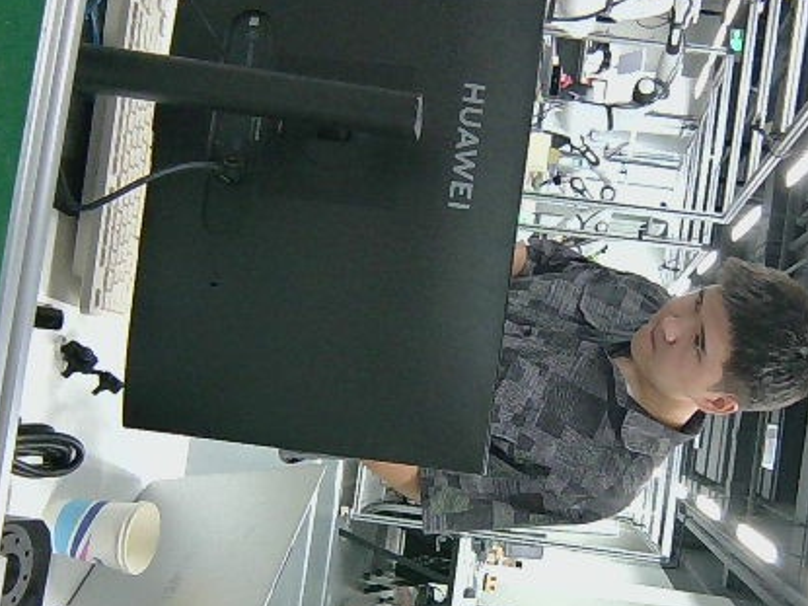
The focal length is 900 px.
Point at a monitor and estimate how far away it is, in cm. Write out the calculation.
Pixel: (322, 289)
Opposite edges: (155, 164), (516, 209)
Size in the image = √((516 − 155)² + (209 − 164)²) = 364 px
True size ≈ 30.8 cm
Distance from the camera = focal length × true size ÷ size in the image = 900 × 30.8 ÷ 364 = 76.2 cm
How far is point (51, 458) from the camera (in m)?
0.774
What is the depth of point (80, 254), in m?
0.788
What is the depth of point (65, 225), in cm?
77.2
